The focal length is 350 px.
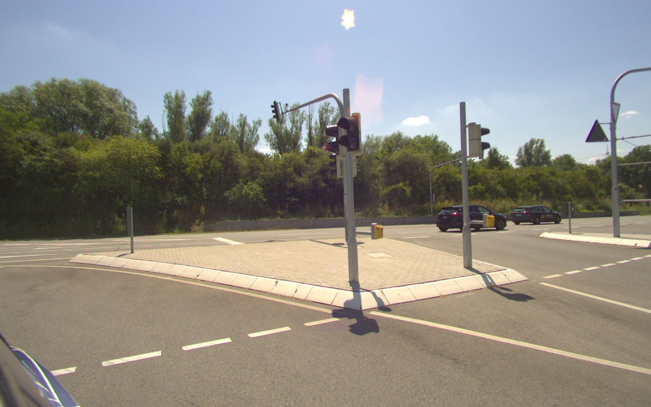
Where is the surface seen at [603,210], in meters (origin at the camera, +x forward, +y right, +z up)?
(55.17, 43.31, -0.97)

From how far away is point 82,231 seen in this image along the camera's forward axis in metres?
24.9

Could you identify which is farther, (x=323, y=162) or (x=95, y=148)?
(x=323, y=162)

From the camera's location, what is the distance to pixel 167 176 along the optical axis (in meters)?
30.1

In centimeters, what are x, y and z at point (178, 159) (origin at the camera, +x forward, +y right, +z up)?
(3168, -1319, 383)

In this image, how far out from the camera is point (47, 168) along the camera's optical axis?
24.6 metres

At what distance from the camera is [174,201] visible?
28743 mm

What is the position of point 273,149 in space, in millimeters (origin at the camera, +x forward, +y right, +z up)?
(45799, -6769, 6821)

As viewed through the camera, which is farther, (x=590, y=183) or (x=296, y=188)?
(x=590, y=183)

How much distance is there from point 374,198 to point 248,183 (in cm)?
1407

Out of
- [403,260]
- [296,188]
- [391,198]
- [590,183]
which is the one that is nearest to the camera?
[403,260]

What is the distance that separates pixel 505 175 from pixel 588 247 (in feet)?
140

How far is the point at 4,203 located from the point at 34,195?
1704mm

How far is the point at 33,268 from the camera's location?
8.52 m

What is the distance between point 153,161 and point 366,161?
66.6ft

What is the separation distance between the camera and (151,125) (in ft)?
133

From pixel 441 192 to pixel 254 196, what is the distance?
23.8 meters

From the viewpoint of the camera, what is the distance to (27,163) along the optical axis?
79.6 feet

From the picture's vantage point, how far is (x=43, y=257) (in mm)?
10948

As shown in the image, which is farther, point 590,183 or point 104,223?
point 590,183

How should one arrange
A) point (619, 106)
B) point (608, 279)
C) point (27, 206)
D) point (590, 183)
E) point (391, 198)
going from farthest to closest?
point (590, 183) > point (391, 198) > point (27, 206) > point (619, 106) > point (608, 279)

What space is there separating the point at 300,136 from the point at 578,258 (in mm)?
36680

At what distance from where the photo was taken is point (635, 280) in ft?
20.7
